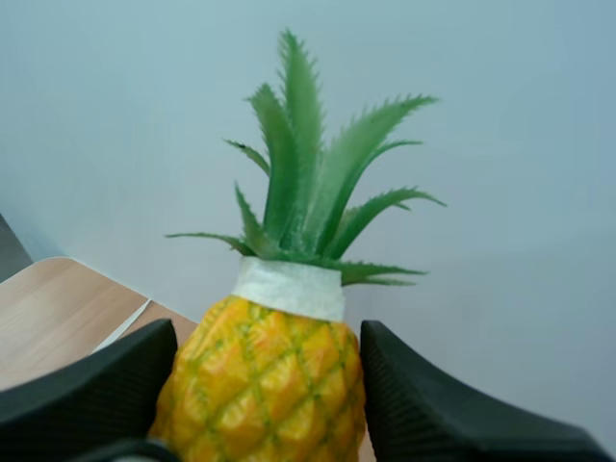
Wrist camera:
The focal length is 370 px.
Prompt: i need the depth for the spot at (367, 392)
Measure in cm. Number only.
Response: 10.5

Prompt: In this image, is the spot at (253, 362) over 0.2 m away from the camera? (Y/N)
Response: N

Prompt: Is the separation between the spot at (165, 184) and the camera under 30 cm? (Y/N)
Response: N

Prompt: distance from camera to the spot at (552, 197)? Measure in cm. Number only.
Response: 20.4

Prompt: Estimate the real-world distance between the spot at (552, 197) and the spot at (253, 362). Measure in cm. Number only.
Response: 19.5

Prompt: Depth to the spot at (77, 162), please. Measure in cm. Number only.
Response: 42.7

